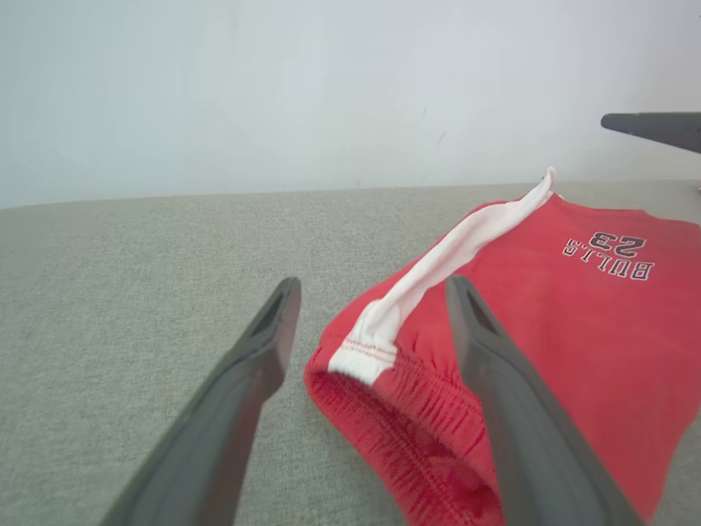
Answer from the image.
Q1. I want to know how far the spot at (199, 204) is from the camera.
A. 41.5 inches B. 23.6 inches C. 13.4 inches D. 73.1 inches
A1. C

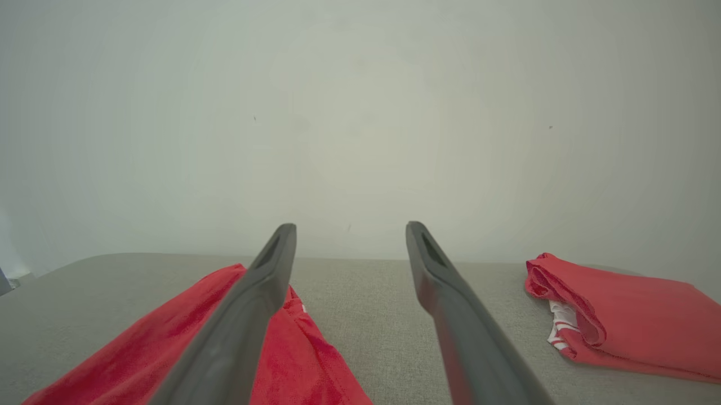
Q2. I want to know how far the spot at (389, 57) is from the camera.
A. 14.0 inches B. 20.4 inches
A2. B

